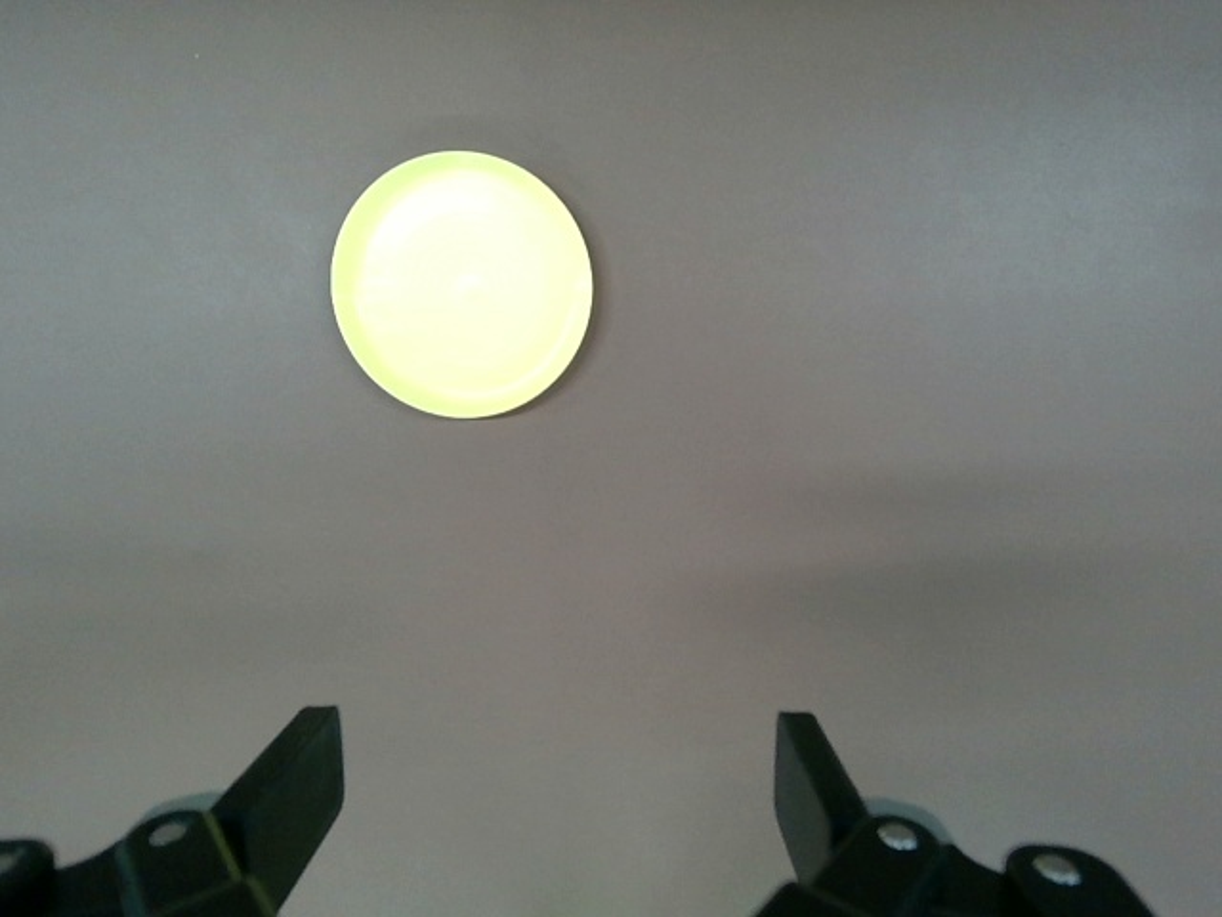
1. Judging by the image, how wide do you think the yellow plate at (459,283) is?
7.3 inches
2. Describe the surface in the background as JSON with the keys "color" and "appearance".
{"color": "grey", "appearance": "smooth and plain, with soft shadows and faint reflections"}
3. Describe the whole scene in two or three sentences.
A round, pale yellow-green object sits on a plain grey surface, left of centre in the upper half of the view. Two black gripper fingers with metal fasteners reach in from the bottom corners. The gripper is open, with nothing held between its fingers.
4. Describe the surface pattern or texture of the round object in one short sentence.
It looks smooth and plain, with a bright, washed-out middle and a yellow-green rim.
